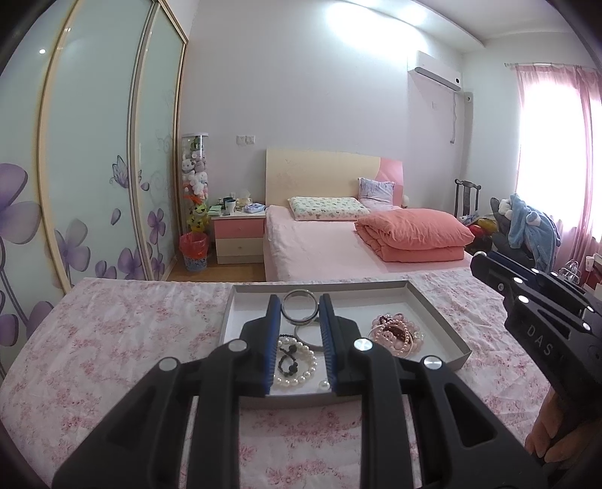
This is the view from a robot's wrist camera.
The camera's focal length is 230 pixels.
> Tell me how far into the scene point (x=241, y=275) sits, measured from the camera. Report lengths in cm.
~188 cm.
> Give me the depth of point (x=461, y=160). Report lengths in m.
~2.49 m.
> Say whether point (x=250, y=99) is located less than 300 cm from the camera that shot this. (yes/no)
Yes.
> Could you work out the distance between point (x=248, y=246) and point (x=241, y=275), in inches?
~11 in.
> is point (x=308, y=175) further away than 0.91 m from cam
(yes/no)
Yes.
